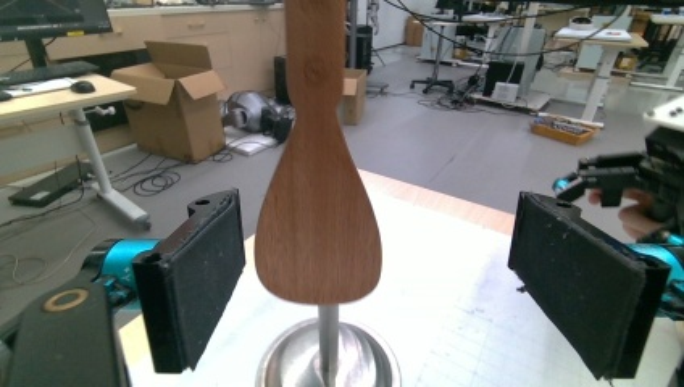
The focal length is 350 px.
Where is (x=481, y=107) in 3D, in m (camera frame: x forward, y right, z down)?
(3.464, 1.403, -0.848)

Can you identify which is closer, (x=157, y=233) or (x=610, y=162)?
(x=610, y=162)

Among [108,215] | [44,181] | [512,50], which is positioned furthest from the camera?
[512,50]

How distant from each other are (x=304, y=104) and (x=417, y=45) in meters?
6.52

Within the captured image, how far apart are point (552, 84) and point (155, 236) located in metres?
4.04

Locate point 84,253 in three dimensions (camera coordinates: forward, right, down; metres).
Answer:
(1.448, -1.070, 0.258)

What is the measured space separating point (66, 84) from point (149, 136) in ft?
3.13

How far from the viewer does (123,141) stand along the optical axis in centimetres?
238.1

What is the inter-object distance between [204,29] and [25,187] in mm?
1573

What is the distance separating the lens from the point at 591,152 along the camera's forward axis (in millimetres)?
2508

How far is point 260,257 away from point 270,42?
132.83 inches

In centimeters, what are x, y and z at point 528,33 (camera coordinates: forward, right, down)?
(327.0, 177.2, -150.5)

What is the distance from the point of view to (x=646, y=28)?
4049 millimetres

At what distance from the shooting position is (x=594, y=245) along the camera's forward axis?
0.225 feet

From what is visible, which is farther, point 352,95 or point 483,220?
point 352,95

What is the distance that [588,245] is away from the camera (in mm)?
70

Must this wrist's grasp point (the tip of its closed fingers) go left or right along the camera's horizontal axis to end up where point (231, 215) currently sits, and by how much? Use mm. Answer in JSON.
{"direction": "left", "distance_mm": 40}

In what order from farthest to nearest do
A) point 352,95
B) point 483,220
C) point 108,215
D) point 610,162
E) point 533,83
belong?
point 533,83 > point 352,95 > point 108,215 > point 483,220 > point 610,162

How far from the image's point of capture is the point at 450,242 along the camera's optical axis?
56.2 centimetres

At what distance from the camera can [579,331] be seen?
72 mm

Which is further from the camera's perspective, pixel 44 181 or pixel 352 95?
pixel 352 95

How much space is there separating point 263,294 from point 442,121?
2863 millimetres

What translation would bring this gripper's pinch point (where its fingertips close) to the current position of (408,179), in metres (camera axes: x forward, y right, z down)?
(1.982, 0.399, -0.082)

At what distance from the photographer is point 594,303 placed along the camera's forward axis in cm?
6.8

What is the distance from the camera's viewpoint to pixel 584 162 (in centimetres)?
38.2

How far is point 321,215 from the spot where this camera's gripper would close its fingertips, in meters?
0.08

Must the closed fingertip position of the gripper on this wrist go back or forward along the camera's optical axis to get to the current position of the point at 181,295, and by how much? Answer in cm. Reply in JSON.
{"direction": "back", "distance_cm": 4.6}
